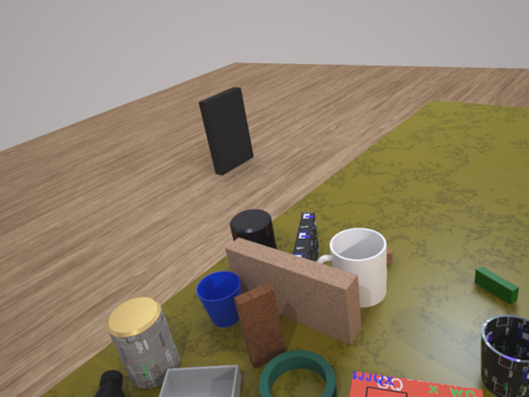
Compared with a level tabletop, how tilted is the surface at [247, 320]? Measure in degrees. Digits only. 90
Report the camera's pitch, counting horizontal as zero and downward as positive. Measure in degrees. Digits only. 29
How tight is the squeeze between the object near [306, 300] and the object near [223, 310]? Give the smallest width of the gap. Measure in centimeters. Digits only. 0.9
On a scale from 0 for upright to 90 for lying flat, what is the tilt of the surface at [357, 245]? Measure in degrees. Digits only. 1
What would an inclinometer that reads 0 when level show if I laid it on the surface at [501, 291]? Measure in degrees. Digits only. 90
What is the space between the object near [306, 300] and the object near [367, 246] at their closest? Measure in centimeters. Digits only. 2.5
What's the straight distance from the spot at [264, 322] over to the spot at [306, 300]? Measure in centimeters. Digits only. 8.1
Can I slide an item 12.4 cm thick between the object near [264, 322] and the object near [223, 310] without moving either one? Nope
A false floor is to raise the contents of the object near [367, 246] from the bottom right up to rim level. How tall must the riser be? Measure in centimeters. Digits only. 8.9
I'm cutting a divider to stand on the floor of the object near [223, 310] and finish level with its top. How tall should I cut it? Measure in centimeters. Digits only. 6.4
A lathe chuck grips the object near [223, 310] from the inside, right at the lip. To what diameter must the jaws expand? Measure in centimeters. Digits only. 6.8
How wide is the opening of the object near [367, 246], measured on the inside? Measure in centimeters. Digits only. 8.0
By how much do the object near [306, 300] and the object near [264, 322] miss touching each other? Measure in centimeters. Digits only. 5.1
